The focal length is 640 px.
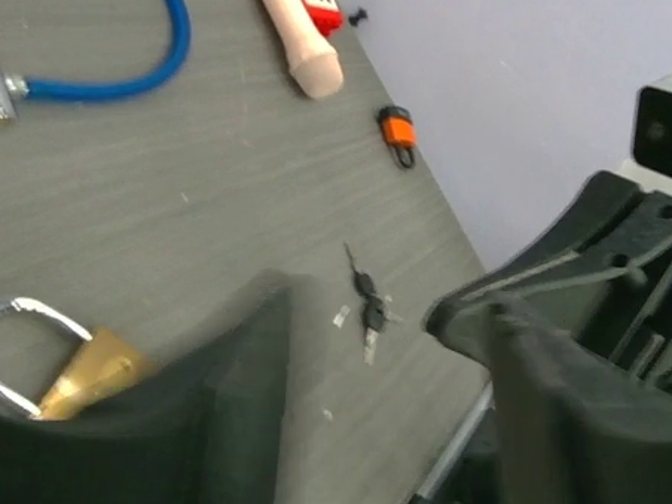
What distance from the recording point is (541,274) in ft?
0.776

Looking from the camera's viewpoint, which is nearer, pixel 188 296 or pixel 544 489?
pixel 544 489

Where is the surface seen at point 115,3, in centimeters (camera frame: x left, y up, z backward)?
(16.9, 19.3, -51.0)

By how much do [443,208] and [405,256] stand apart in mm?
131

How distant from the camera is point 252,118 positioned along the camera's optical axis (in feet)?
1.887

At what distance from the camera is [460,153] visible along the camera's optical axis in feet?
2.656

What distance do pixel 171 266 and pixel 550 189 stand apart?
495 millimetres

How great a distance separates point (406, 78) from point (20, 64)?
0.495m

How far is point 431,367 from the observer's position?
2.035 ft

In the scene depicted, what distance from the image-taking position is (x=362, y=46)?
2.555 feet

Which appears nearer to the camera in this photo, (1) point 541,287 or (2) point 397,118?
(1) point 541,287

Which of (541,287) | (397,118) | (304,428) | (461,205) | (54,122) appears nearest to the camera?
(541,287)

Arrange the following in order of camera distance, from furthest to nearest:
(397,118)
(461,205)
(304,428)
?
(461,205) → (397,118) → (304,428)

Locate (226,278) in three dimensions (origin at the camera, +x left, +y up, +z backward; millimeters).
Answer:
(78, -19, -482)

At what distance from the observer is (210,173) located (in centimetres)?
51.1

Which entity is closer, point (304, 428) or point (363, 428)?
point (304, 428)

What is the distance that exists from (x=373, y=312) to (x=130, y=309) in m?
0.228

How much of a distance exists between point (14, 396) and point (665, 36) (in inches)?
26.55

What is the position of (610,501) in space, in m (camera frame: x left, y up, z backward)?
(-0.026, -0.024, -0.060)

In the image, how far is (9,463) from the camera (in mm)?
46

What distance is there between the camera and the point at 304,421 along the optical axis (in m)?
0.481

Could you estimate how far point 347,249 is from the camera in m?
0.599

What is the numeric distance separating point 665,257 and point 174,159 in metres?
0.359
